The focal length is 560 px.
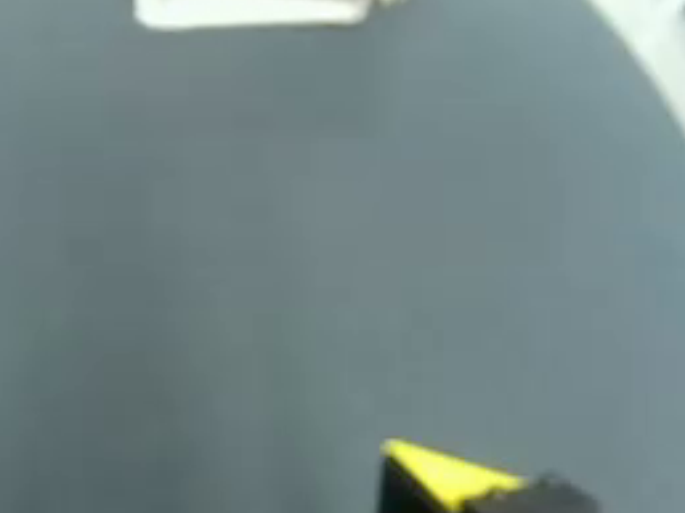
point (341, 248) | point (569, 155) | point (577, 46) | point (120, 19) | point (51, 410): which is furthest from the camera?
point (577, 46)

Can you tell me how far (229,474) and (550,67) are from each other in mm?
331

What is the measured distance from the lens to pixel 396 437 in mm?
217

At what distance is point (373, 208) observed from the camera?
0.865ft

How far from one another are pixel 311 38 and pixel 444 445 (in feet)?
0.74

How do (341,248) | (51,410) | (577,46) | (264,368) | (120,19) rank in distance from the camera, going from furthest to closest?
(577,46)
(120,19)
(341,248)
(264,368)
(51,410)

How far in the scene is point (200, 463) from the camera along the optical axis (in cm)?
19.0

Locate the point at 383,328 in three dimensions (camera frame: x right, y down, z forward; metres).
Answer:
(0.018, 0.030, 0.237)

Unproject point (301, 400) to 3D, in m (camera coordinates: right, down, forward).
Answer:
(-0.014, 0.055, 0.213)

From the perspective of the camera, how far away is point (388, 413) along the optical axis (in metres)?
0.22

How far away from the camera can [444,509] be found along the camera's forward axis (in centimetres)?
9.2

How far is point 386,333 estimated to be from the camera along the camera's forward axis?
23.7 centimetres

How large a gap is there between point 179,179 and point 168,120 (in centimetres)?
3.5

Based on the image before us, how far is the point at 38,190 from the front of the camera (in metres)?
0.22

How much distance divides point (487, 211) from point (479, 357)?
0.255 feet

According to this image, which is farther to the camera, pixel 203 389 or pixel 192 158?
pixel 192 158

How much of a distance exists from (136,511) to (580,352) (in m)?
0.21

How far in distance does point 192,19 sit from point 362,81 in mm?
101

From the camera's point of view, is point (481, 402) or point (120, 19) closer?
point (481, 402)

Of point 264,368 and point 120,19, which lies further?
point 120,19

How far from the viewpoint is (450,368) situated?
23.8cm

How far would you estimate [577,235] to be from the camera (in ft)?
0.98

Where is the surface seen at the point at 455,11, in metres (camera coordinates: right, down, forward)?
(0.087, -0.165, 0.365)
